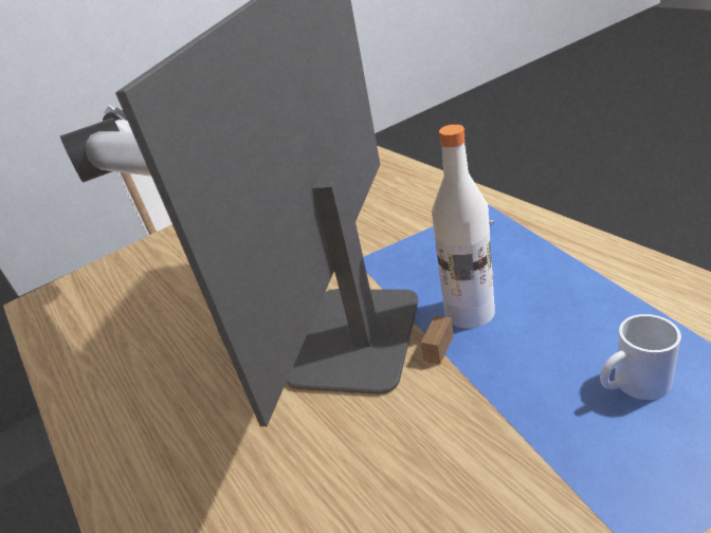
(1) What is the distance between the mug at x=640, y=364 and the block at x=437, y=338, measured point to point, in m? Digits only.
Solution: 0.255
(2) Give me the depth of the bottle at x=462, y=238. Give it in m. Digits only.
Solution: 0.780
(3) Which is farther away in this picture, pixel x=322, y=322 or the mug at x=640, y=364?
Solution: pixel x=322, y=322
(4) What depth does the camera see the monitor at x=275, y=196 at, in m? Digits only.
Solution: 0.621
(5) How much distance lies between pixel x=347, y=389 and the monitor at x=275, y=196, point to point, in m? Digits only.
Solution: 0.318
